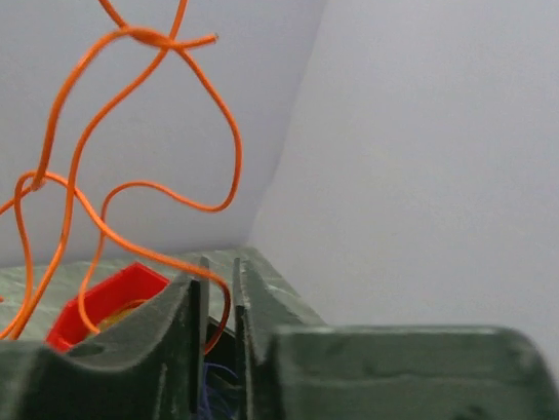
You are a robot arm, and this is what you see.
In terms of depth, which comes first from the camera: point (194, 353) or point (519, 260)? Reply in plain English.
Comparing point (194, 353) and point (519, 260), the smaller distance from the camera belongs to point (194, 353).
Estimate the distance between the camera and point (542, 311). Reply in plain English.
The distance between the lens and point (542, 311) is 21.7 inches.
Tell me whether point (245, 298) is closer to the camera than point (315, 283). Return a boolean.
True
Along the viewing direction, how far away is point (333, 199)? Reply in plain English.
The range from the camera to point (333, 199) is 31.7 inches.
